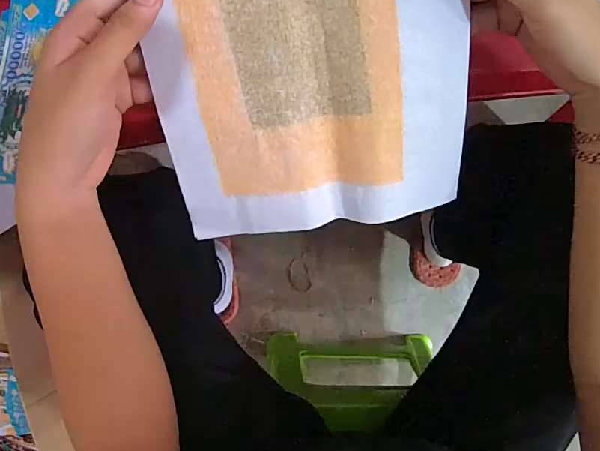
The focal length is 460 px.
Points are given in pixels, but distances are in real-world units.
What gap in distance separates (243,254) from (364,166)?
0.535 meters

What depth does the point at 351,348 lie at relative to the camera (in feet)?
2.594

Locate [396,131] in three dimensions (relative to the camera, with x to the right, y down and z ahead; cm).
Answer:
(5.6, -5.4, 25.9)

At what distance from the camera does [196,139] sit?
264 mm

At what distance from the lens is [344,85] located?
0.812ft

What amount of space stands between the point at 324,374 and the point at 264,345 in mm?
117

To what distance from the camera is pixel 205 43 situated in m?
0.229

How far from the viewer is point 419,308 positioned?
76.5 centimetres

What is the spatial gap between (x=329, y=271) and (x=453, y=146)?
1.741 feet

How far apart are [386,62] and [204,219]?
152mm

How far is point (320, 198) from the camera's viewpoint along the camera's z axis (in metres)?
0.289

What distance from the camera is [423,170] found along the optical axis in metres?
0.280

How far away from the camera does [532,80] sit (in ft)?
1.060

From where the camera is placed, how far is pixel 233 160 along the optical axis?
27.2cm

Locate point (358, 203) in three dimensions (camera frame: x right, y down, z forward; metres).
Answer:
(0.037, -0.014, 0.290)

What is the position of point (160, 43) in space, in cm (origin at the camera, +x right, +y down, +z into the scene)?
(-7.4, -9.7, 22.5)
